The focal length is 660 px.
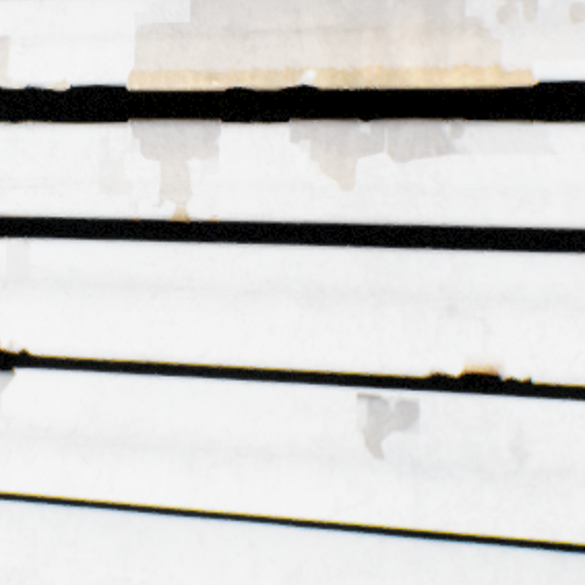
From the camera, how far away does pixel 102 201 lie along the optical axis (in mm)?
1090

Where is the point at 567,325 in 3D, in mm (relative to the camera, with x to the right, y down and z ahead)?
(405, 40, 1149)

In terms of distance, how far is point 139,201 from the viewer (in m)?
1.09

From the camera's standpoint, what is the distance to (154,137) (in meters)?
1.09

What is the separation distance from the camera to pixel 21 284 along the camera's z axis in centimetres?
109

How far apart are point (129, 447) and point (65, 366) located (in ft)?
0.57

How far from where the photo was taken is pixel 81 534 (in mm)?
1132

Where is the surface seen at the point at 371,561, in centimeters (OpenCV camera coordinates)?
(11, 41, 116)

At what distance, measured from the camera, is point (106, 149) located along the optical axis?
108 centimetres

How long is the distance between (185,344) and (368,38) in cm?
59

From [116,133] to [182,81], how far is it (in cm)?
14

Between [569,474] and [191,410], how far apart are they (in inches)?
23.0

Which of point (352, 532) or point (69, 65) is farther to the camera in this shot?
point (352, 532)

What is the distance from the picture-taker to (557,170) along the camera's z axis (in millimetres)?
1129

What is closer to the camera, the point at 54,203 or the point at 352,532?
the point at 54,203

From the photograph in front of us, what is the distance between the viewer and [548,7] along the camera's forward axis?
3.64ft

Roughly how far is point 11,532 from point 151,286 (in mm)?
490

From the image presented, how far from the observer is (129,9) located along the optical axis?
107cm

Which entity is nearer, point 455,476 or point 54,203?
point 54,203

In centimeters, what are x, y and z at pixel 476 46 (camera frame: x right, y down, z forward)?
(28, -40, 111)

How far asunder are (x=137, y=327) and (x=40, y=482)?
0.32m
